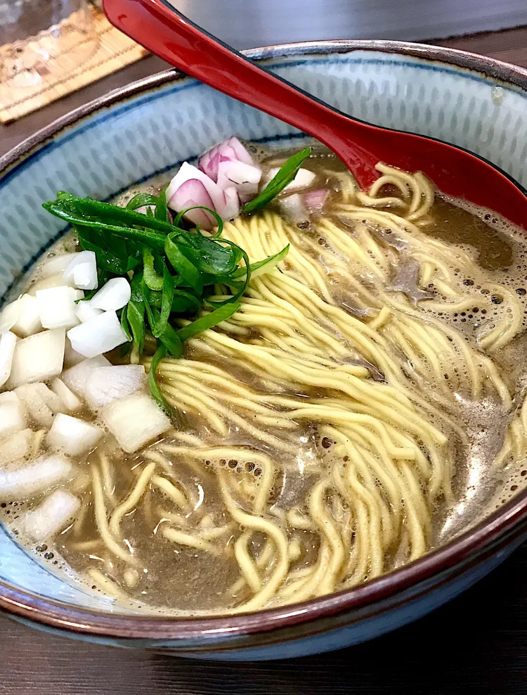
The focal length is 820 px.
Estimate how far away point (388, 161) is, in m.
0.25
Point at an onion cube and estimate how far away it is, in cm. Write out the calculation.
Pixel: (135, 420)
Edge pixels: (102, 418), (171, 424)
Size in pixels = sqrt((171 - 102)**2 + (424 - 418)**2) = 69 px
Physical size ~ 1.8 cm
Depth = focal length * physical size / size in pixels = 820 * 1.8 / 69 = 21.4 cm
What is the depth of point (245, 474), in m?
0.20
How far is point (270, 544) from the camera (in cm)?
19.3
